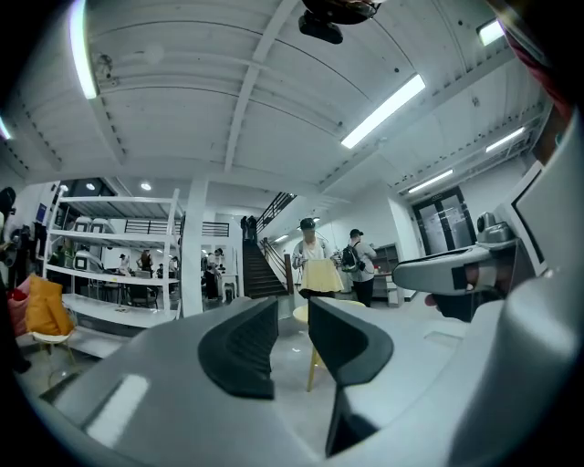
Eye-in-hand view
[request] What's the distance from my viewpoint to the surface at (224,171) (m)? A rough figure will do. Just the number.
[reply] 2.15
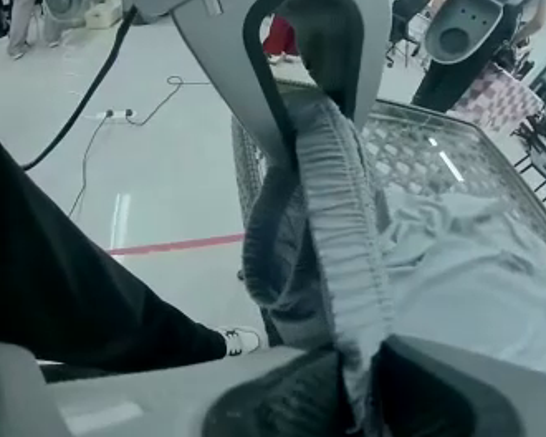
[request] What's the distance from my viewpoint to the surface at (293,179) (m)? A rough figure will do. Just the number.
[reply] 0.14
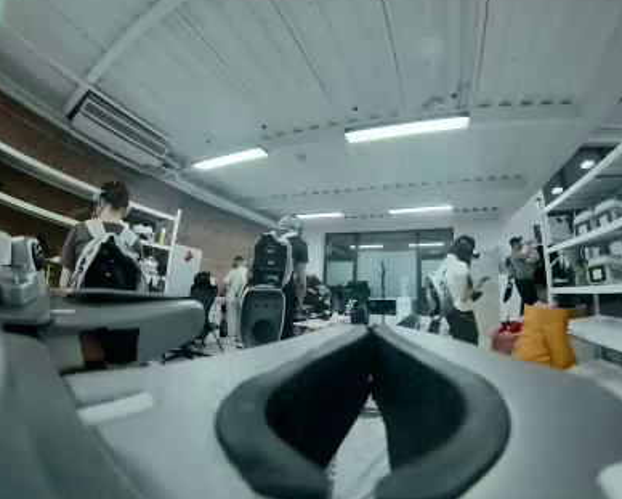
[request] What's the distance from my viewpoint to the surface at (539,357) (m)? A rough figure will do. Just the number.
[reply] 1.23
